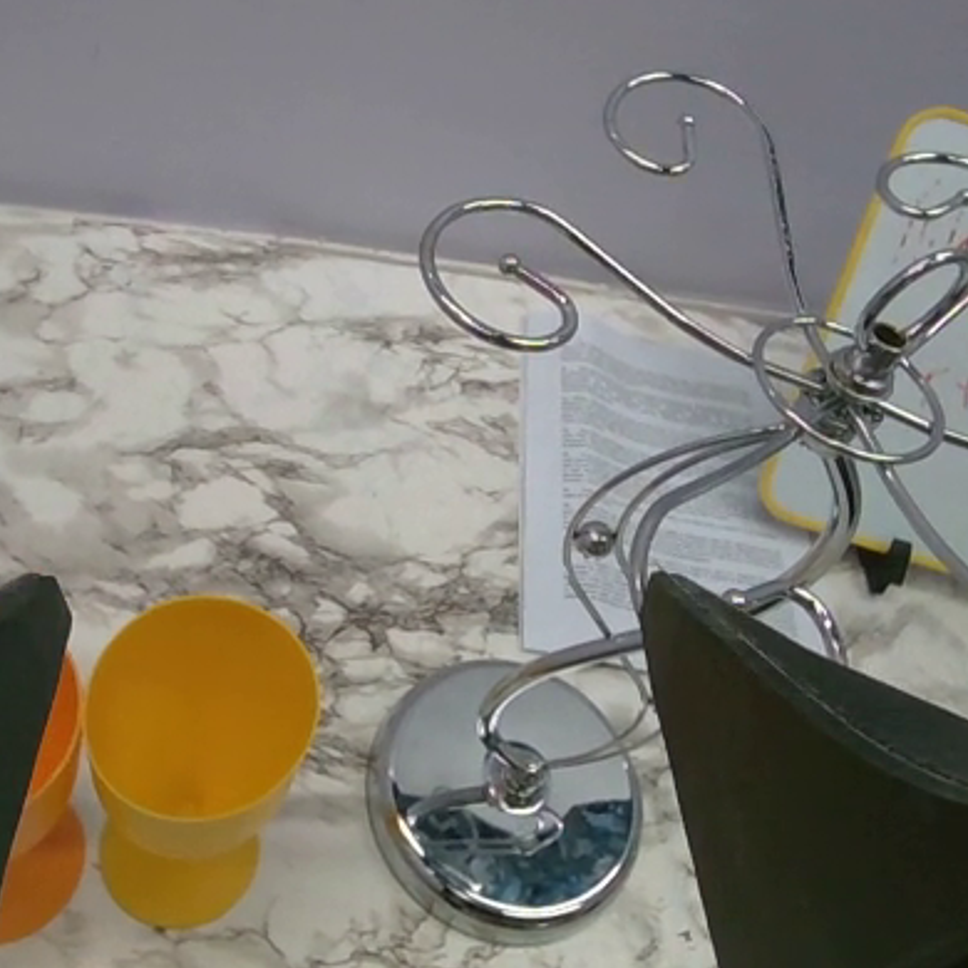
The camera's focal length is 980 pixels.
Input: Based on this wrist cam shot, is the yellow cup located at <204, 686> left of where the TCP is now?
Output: Yes
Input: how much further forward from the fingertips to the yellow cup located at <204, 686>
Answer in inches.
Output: 4.1 inches
